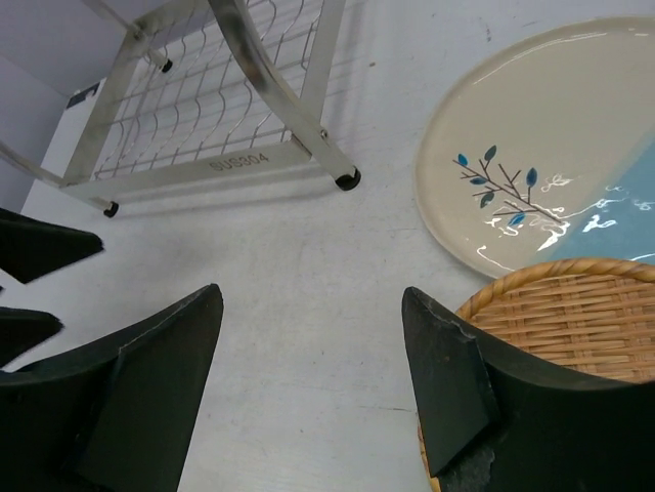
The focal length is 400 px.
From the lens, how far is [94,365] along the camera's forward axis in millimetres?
74

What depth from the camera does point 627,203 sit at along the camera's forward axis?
0.236 metres

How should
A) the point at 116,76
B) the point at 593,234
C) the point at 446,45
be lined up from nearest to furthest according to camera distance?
the point at 593,234, the point at 446,45, the point at 116,76

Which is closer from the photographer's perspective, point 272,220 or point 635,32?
point 635,32

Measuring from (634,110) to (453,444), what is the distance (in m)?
0.270

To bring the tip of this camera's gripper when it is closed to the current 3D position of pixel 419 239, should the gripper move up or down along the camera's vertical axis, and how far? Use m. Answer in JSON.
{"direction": "up", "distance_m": 0.026}

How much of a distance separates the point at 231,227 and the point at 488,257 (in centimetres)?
26.2

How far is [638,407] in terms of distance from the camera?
0.042 metres

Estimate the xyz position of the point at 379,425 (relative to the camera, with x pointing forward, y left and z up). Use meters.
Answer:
(0.270, -0.035, -0.117)

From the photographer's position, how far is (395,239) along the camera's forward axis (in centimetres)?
31.7

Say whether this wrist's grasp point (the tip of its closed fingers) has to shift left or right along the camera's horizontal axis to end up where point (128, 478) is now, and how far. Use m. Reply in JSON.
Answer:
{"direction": "left", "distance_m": 0.035}

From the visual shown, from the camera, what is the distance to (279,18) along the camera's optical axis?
1.714 feet

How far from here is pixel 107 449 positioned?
0.241 ft

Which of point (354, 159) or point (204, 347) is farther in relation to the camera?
point (354, 159)

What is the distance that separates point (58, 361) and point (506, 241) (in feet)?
0.836

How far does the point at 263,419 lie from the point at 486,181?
0.815ft

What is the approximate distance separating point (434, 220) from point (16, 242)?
0.294 metres

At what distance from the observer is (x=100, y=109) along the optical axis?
21.38 inches

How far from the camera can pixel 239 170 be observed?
36.3 cm

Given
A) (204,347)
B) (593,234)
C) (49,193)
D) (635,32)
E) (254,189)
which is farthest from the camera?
(49,193)

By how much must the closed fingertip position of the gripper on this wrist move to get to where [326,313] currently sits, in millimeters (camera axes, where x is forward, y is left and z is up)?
(174, -6, -32)

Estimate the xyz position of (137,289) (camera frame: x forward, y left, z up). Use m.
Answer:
(0.465, 0.222, -0.044)

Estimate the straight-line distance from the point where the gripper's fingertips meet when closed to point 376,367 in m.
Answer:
0.157

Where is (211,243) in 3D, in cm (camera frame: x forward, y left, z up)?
(42.9, 12.5, 0.9)

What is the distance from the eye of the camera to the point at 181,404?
4.31 inches

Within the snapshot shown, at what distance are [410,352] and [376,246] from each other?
19.2 centimetres
